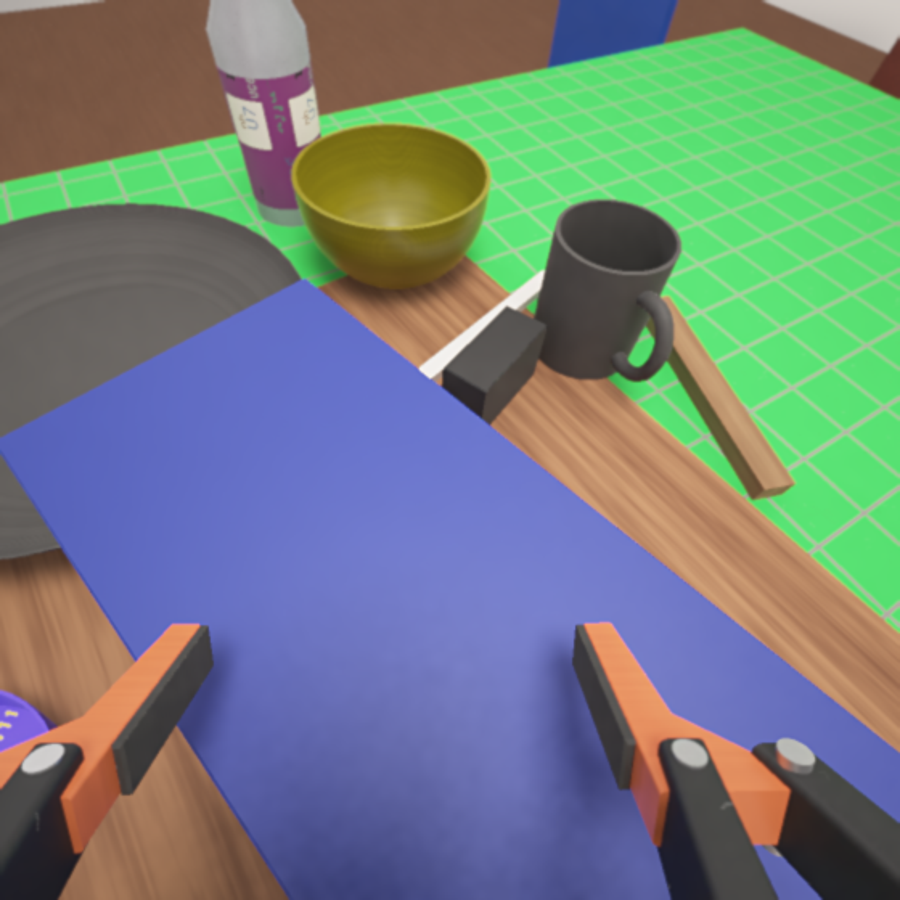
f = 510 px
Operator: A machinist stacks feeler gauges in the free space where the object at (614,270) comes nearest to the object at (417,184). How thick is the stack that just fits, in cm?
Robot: about 5.6 cm
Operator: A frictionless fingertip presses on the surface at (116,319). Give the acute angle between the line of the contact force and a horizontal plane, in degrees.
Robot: about 90°
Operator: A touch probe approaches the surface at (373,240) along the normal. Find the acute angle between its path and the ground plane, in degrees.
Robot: about 2°
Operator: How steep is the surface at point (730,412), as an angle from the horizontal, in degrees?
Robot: about 0°
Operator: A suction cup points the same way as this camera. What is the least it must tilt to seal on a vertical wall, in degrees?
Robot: about 56°
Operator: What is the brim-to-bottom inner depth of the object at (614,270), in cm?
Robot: about 8.2 cm
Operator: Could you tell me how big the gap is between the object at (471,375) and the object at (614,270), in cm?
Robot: about 1.2 cm
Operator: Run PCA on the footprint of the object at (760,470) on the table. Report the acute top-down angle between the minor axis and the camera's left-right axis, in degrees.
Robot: about 17°
